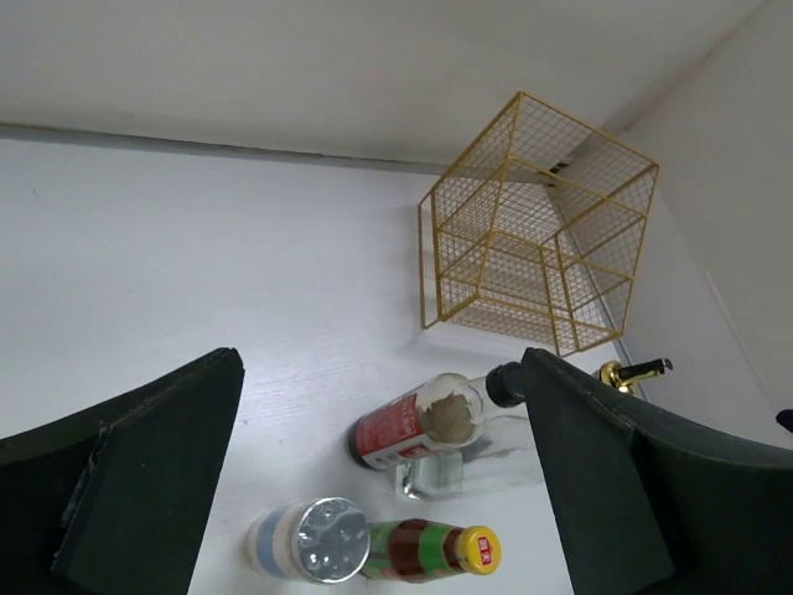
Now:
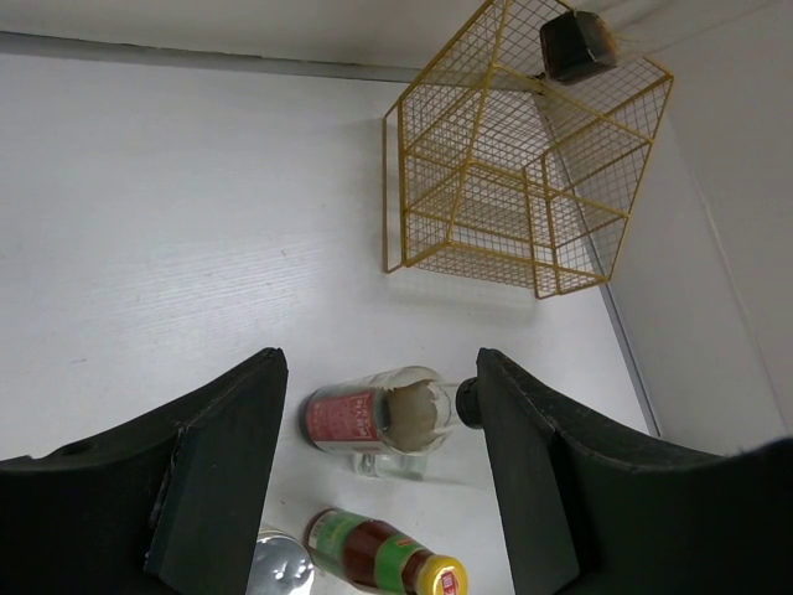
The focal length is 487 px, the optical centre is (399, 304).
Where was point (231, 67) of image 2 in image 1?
[299, 162]
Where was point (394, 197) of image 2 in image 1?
[430, 268]
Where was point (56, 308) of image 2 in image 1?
[162, 334]
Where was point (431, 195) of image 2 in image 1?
[461, 263]
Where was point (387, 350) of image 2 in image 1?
hidden
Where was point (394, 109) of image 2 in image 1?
[428, 197]
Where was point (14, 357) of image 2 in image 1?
[130, 369]
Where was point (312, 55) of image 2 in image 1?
[362, 154]
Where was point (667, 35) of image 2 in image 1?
[654, 135]
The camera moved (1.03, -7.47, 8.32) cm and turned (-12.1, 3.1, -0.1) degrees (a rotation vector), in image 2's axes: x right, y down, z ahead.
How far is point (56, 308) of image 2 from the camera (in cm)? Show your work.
Same point in image 1: (162, 334)
Lens distortion: small
With the camera's turn undone = (162, 334) rotated by (12.1, -3.1, 0.1) degrees = (126, 229)
Shift in y = 229 - 308 = -79 px
Pixels from centre = 229 - 304 = -75 px
Depth = (focal length * move down - pixels from centre * move ahead) / shift = (487 * (-7.47) - (-75) * 8.32) / (-79) = (-3637.89 - (-624)) / (-79) = -3013.89 / (-79) = 38.2 cm
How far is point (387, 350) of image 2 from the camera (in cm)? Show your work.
Same point in image 1: hidden, so can't triangulate
Depth ≈ 53.6 cm
